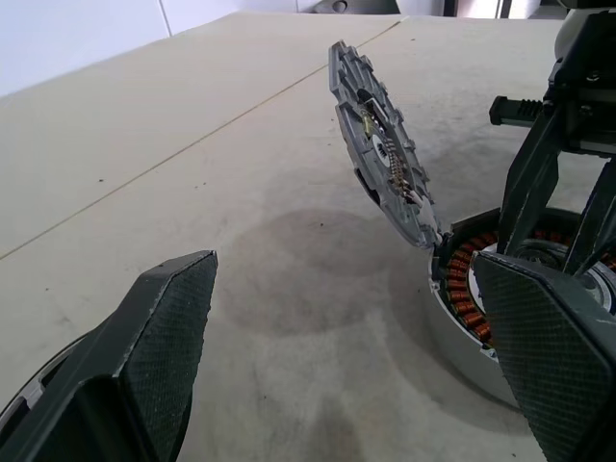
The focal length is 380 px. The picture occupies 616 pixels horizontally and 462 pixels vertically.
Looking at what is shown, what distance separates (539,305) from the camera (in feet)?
0.239

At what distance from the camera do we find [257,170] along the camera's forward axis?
28.2 centimetres

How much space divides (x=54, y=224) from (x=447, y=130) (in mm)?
295

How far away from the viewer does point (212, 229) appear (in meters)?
0.235

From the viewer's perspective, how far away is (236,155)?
30.4 centimetres

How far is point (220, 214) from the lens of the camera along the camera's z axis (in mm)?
247

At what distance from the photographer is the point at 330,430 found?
136 mm

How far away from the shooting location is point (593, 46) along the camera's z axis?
0.144 meters

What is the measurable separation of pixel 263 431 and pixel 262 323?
4.9cm

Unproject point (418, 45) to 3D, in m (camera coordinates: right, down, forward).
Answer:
(0.132, -0.231, 0.468)

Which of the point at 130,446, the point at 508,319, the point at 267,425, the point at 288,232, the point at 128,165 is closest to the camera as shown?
the point at 130,446

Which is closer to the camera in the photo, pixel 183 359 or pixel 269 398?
pixel 183 359

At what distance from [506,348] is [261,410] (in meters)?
0.096

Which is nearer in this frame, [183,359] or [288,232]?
[183,359]

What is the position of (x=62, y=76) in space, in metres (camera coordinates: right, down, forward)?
(-0.376, -0.234, 0.562)

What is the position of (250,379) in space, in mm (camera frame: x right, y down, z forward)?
(-25, 61, 156)

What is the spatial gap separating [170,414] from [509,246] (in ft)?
0.457

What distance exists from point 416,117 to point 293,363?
23.3cm

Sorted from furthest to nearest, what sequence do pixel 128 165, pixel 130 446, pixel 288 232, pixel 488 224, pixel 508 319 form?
pixel 128 165 > pixel 288 232 > pixel 488 224 > pixel 508 319 > pixel 130 446

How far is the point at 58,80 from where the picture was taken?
0.551 meters

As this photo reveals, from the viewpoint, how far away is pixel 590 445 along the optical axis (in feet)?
0.198

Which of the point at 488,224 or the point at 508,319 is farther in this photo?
the point at 488,224

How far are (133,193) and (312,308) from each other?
0.589ft
